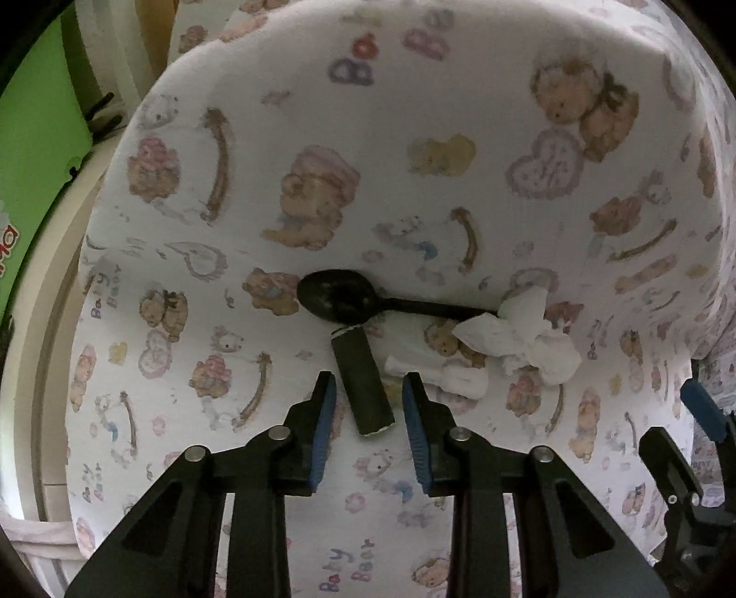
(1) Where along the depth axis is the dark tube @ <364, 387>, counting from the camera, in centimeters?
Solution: 12.2 cm
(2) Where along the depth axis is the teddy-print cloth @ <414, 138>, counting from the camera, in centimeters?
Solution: 6.4 cm
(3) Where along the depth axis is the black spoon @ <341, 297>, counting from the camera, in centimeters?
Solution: 13.2 cm
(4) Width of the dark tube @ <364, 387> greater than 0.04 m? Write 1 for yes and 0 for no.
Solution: 0
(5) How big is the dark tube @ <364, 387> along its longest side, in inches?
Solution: 2.0 in
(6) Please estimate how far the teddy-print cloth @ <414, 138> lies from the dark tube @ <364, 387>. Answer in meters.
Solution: 0.100 m
